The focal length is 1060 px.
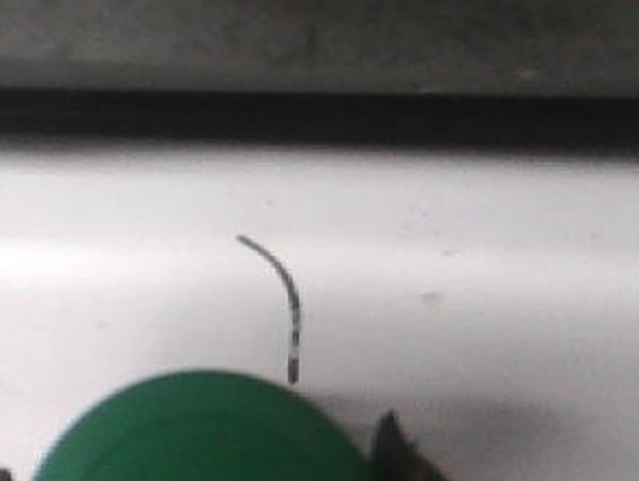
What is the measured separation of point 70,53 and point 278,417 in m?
0.063

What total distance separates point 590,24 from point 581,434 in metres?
0.082

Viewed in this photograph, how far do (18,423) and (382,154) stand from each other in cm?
8.1

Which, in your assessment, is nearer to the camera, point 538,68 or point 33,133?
point 538,68

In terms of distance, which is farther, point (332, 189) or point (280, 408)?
point (332, 189)

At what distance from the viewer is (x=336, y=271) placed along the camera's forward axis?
0.630 ft

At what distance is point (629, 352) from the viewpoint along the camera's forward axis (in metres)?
0.191

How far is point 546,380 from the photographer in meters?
0.189

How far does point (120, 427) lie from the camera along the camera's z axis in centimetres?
10.1

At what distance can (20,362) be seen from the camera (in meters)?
0.185

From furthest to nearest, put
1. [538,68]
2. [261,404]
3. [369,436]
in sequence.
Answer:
[369,436], [538,68], [261,404]

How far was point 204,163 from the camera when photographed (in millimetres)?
195

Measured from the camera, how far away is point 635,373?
0.190 m

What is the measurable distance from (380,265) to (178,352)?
0.039m

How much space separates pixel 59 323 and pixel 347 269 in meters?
0.053

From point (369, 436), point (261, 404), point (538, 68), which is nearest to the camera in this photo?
point (261, 404)

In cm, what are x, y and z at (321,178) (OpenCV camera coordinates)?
(0.0, -1.1, 19.6)

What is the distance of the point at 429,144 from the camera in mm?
199

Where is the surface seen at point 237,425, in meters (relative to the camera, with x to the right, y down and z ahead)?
(-0.008, 0.018, 0.101)

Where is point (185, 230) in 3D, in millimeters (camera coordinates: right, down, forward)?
(-24, -2, 192)

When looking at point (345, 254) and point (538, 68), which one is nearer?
point (538, 68)

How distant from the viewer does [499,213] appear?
19.6 cm

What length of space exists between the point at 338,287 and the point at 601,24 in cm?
7.5
